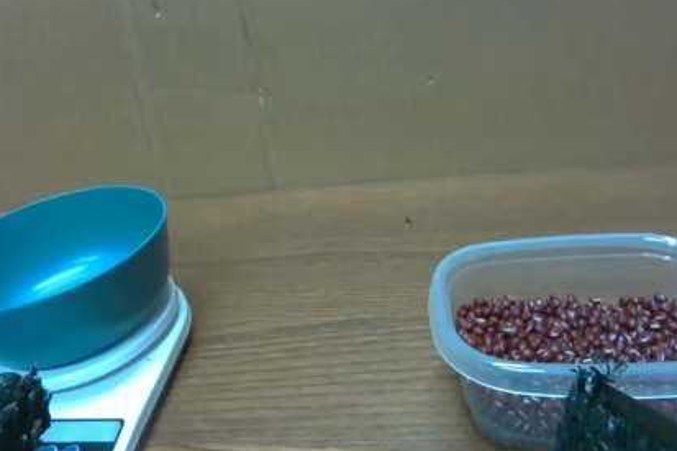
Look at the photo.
[request] Fingertips to the teal-blue bowl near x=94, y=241, what's the distance?
[reply] 0.390 m
[request] how far in front of the tool tip is the white scale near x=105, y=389, along the approach
[reply] 0.190 m
[request] Which direction and how far sideways to align the fingertips with the white scale?
[reply] 0.131 m left
